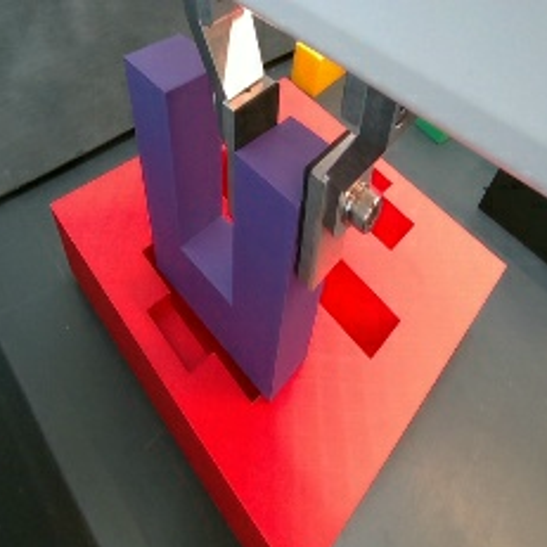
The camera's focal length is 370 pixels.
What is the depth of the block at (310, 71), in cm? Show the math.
Physical span: about 5.1 cm
Edge pixels: (294, 61), (330, 84)
Span in the image = sqrt((330 - 294)^2 + (84 - 61)^2) = 43 px
Distance from the camera = focal length * physical span / span in the image = 370 * 5.1 / 43 = 43.9 cm
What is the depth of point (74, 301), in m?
0.275
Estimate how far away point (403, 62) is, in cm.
6.8
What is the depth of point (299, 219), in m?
0.126
